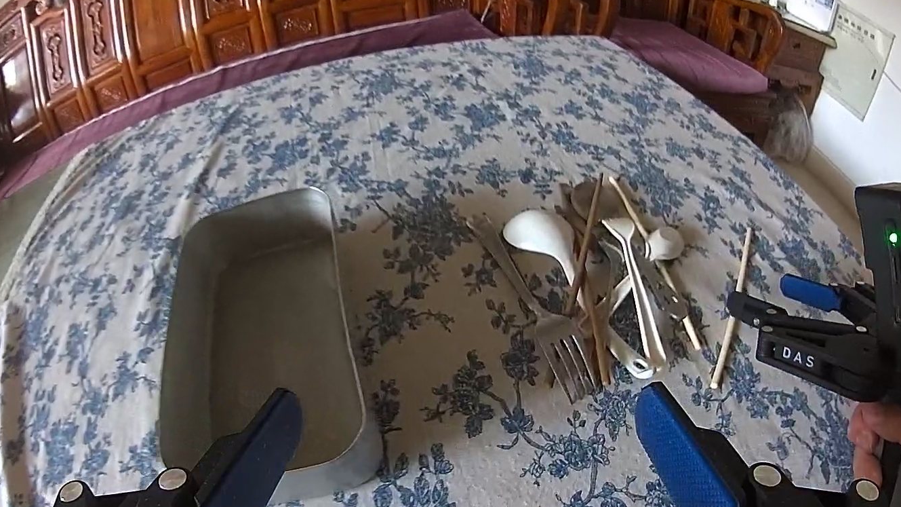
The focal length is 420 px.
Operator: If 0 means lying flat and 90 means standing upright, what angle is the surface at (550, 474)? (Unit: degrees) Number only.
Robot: 0
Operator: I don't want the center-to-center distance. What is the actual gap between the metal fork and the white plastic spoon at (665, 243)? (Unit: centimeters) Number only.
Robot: 8.8
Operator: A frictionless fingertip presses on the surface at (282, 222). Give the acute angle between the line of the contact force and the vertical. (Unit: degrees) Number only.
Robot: 85
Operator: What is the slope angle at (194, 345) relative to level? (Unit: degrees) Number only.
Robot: 87
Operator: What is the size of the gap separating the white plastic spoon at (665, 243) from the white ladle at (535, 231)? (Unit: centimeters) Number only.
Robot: 5.8
